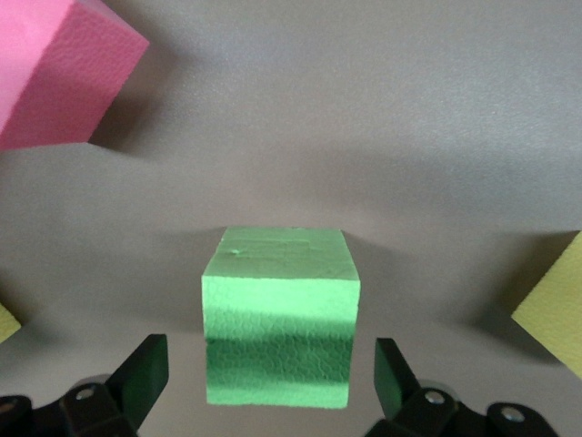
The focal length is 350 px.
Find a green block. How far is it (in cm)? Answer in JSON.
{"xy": [282, 286], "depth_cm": 13.5}
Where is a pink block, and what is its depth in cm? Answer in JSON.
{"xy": [69, 54], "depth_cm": 12.3}
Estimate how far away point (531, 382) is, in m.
0.215
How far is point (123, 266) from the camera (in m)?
0.196
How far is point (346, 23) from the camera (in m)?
0.162
